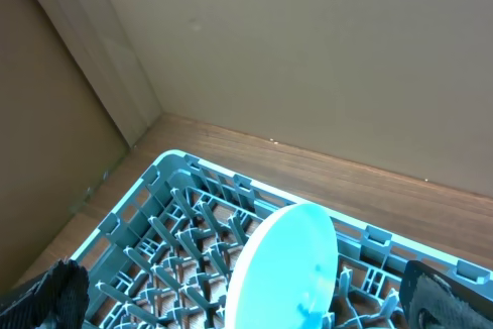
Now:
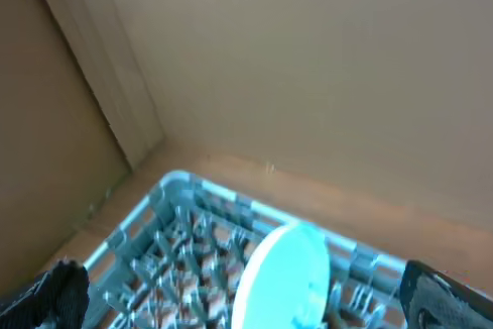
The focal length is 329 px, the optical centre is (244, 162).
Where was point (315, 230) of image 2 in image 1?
[319, 210]
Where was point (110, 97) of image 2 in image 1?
[98, 73]
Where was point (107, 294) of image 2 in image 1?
[102, 282]
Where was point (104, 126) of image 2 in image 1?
[95, 105]
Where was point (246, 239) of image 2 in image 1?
[249, 220]
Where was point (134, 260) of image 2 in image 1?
[128, 246]
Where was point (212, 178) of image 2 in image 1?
[210, 155]
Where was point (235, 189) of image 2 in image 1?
[233, 168]
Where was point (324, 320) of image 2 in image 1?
[331, 308]
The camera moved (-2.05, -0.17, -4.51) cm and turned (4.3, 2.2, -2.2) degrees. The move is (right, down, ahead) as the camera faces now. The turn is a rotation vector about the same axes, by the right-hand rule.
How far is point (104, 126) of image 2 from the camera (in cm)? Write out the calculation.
In image 1: (95, 105)
Lens distortion: small
Without the rotation = (95, 105) rotated by (-4.3, -2.2, 2.2) degrees = (83, 123)
Shift in x = 83 - 104 = -21 px
Pixels from centre = 83 - 244 = -161 px
Depth = (focal length * move right - pixels from centre * move ahead) / shift = (329 * (-2.05) - (-161) * (-4.51)) / (-21) = (-674.45 - 726.11) / (-21) = -1400.56 / (-21) = 66.7 cm
